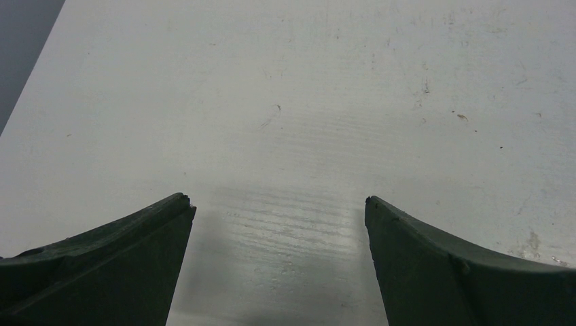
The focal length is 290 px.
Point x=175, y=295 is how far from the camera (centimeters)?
16.5cm
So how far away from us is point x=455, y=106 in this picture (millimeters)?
188mm
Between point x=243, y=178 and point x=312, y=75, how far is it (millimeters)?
86mm
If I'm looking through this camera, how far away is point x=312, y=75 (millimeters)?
204mm
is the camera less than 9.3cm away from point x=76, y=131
Nope
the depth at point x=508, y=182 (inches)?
6.7in
